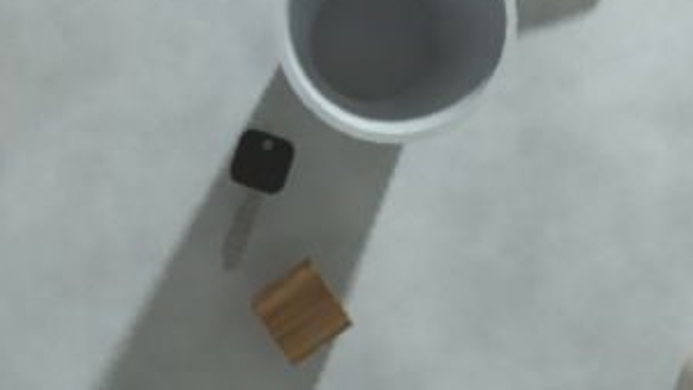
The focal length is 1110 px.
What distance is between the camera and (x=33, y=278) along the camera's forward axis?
0.420 m

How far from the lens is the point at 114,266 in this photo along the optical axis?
0.422 meters

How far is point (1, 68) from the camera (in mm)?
414

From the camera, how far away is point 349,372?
43.1 cm

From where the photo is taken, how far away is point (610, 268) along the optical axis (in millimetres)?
435

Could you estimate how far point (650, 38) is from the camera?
430 millimetres

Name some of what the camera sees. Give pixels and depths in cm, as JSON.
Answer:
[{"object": "cube", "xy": [301, 312], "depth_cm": 40.1}, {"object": "cup", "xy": [396, 21], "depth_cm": 41.9}, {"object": "key", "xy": [257, 181], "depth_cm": 42.0}]

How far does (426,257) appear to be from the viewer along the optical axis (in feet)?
1.410
